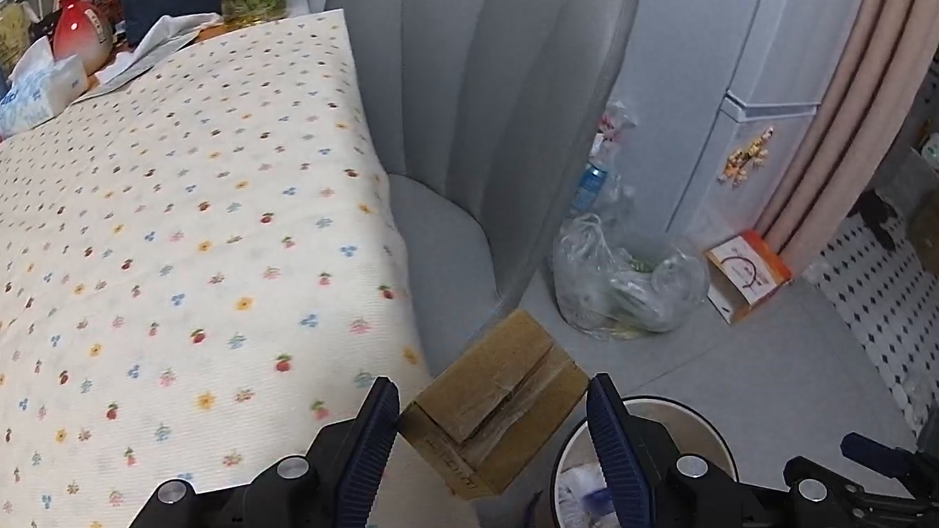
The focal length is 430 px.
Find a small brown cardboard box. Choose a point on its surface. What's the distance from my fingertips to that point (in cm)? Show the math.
Where the fingertips would meet: at (489, 388), depth ≈ 13.1 cm
Small brown cardboard box: at (488, 414), depth ≈ 10.2 cm
Forward = object depth − fingertip depth = 10.2 − 13.1 = -2.9 cm
Right of the fingertips ≈ 0.0 cm
Down from the fingertips ≈ -0.1 cm
Straight-line distance = √(forward² + right² + down²) = √((-2.9)² + 0.0² + (-0.1)²) = 2.9 cm
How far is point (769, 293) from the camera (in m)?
1.045
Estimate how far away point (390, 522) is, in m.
0.121
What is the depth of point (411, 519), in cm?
12.3
